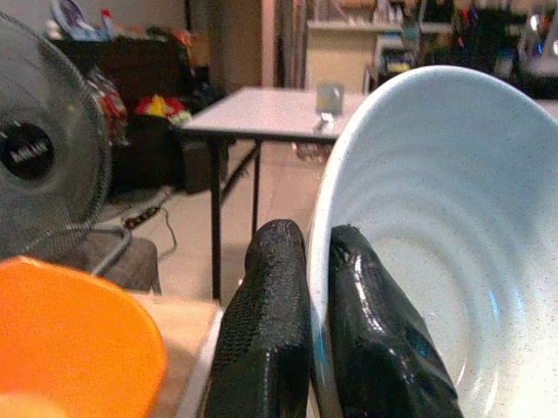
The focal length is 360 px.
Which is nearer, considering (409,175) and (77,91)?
(409,175)

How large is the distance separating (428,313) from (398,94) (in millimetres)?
88

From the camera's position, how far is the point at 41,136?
598 millimetres

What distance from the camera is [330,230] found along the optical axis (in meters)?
0.076

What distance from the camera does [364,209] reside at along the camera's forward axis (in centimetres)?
12.7

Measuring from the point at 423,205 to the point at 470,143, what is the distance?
29mm

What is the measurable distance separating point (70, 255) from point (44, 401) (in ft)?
2.151

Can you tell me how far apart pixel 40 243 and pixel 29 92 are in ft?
0.867

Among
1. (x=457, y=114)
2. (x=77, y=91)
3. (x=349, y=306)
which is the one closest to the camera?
(x=349, y=306)

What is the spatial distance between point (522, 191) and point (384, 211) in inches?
2.23

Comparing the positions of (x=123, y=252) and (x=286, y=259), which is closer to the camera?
(x=286, y=259)

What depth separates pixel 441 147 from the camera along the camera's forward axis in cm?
13.2

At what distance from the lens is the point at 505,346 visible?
0.138 meters

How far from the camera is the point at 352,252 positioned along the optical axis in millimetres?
73

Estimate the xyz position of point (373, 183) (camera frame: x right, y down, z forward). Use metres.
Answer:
(0.034, -0.009, 0.126)

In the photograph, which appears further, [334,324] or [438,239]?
[438,239]

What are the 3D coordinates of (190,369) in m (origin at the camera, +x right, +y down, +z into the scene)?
(-0.057, 0.105, 0.232)

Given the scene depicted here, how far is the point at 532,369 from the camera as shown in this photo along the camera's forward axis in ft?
0.433

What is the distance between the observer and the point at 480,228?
0.145m

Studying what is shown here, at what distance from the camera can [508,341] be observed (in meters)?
0.138

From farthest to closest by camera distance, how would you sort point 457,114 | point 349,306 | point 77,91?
point 77,91, point 457,114, point 349,306

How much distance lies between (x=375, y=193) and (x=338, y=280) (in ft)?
0.217

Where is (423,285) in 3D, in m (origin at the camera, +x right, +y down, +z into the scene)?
(0.058, 0.030, 0.141)
